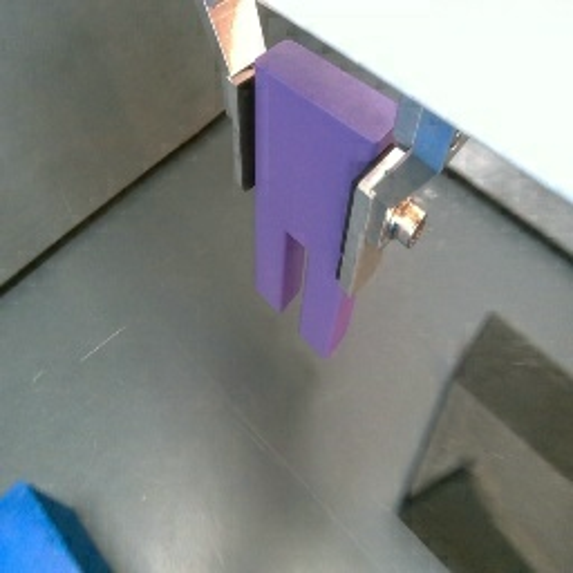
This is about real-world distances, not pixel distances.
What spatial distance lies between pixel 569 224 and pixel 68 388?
38.2cm

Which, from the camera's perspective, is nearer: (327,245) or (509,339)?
(327,245)

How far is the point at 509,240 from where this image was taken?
0.297 metres

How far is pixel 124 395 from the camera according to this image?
0.681 feet

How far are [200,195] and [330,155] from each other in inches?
6.81

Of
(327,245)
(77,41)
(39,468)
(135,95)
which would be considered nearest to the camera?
(327,245)

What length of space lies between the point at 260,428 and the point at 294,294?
0.209 ft

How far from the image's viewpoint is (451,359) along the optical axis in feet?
0.792

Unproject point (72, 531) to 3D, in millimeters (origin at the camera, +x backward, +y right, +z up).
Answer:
(-153, -92, -81)

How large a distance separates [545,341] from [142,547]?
0.938 ft

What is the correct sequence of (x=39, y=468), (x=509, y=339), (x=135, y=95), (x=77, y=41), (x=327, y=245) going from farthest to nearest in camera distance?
(x=135, y=95) → (x=77, y=41) → (x=509, y=339) → (x=39, y=468) → (x=327, y=245)

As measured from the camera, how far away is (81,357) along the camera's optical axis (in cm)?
21.5

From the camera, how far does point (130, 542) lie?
17.6cm

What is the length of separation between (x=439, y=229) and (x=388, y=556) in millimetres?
197

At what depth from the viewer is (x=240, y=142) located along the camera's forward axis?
0.147m

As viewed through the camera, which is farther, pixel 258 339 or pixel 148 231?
pixel 148 231

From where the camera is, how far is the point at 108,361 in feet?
0.706

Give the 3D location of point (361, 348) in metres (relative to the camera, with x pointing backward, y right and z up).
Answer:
(-0.238, 0.055, -0.030)

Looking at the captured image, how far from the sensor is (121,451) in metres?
0.194

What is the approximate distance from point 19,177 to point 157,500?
0.177 m

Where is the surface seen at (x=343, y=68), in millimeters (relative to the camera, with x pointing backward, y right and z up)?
(-351, 64, 167)

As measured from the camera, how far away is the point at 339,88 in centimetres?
13.1
